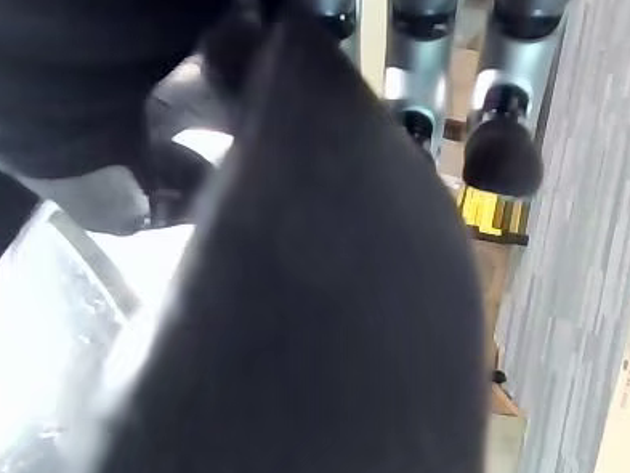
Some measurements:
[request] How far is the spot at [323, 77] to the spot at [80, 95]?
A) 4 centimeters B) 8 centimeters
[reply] A
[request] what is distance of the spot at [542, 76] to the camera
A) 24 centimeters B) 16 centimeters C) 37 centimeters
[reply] B
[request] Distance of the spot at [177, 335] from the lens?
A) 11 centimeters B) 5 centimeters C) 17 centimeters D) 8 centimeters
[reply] D
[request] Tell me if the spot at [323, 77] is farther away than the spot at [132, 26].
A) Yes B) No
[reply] A
